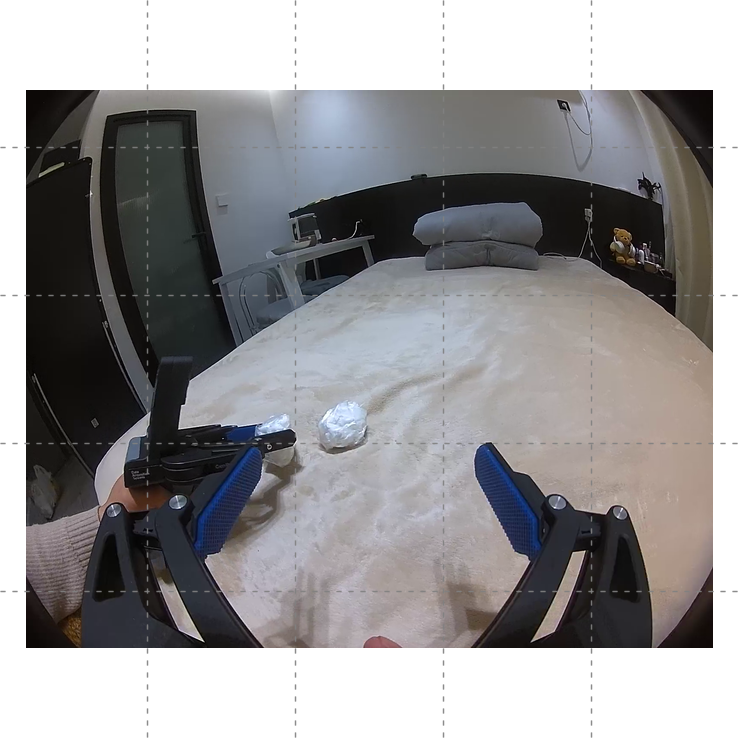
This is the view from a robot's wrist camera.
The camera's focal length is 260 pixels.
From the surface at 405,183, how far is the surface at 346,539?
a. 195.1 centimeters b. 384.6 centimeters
a. 195.1 centimeters
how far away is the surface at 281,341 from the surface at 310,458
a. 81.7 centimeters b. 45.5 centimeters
b. 45.5 centimeters
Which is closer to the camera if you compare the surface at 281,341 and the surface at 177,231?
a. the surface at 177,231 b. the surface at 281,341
b. the surface at 281,341
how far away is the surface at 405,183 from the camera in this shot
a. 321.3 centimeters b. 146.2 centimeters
b. 146.2 centimeters
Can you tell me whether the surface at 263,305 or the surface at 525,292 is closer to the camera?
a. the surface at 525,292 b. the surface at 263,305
a. the surface at 525,292
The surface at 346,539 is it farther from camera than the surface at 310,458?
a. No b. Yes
a. No
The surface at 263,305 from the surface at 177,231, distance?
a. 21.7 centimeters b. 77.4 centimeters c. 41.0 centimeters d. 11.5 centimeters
b. 77.4 centimeters
